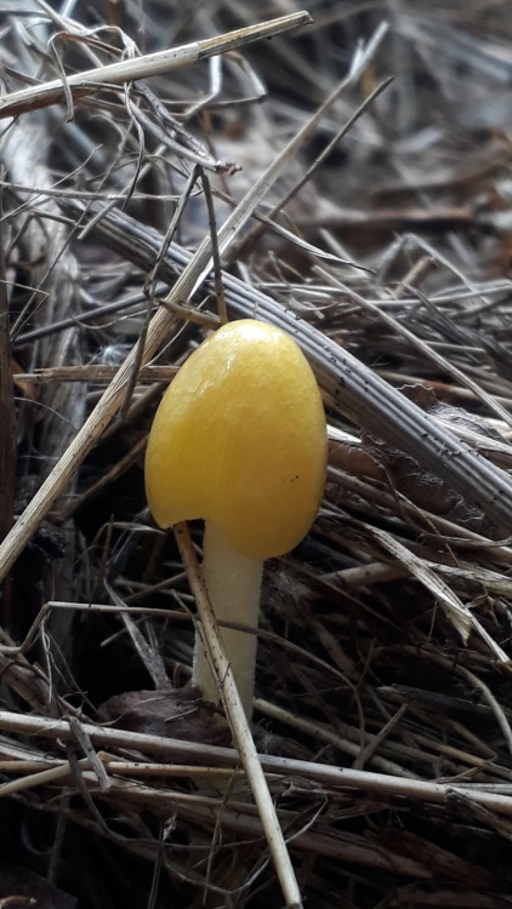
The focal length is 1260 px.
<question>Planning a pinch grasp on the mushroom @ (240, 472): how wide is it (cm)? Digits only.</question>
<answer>2.3</answer>
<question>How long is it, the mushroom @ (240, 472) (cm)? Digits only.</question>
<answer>5.1</answer>
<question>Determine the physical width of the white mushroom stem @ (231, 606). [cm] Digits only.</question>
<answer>0.9</answer>
